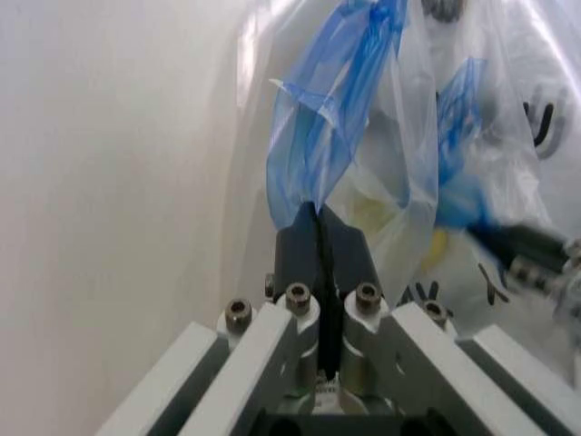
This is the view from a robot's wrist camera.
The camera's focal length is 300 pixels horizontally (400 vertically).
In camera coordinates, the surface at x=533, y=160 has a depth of 27 cm.
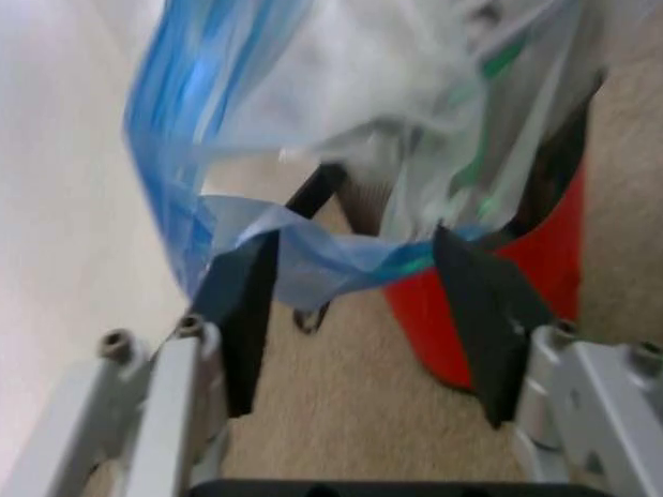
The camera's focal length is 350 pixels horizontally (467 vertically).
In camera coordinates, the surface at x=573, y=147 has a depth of 25 cm.
